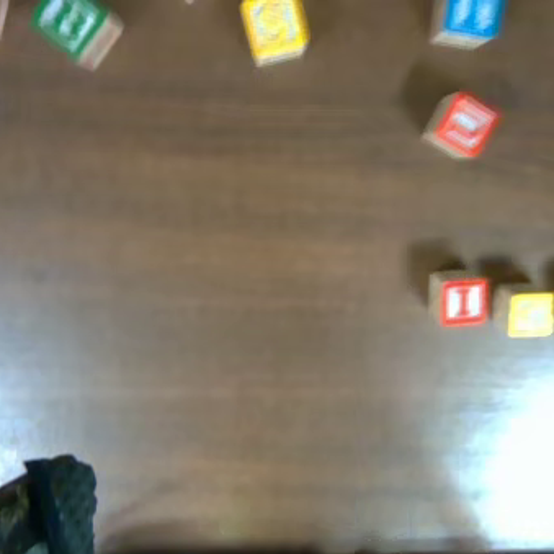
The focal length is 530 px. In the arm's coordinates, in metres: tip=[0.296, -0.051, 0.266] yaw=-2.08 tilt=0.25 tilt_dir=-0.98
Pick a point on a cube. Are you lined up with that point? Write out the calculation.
Cube: pixel (461, 125)
Spot straight below the gripper: (307, 253)
Error right in the image ≈ 0.094 m
Error up in the image ≈ 0.082 m
Image right, in the arm's axes = (cos(yaw), sin(yaw)) = (cos(-2.08), sin(-2.08)) = (-0.487, -0.873)
Image up, in the arm's axes = (-sin(yaw), cos(yaw)) = (0.873, -0.487)
Move = error right × image right + error up × image up = 0.094 × (-0.487, -0.873) + 0.082 × (0.873, -0.487) = (0.026, -0.122) m
New position = tip + move = (0.296, -0.051) + (0.026, -0.122) = (0.322, -0.173) m
Length of the move = √(0.026² + (-0.122)²) = 0.125 m
Lined up (within 0.02 m)? 0.125 ≥ 0.02, so no
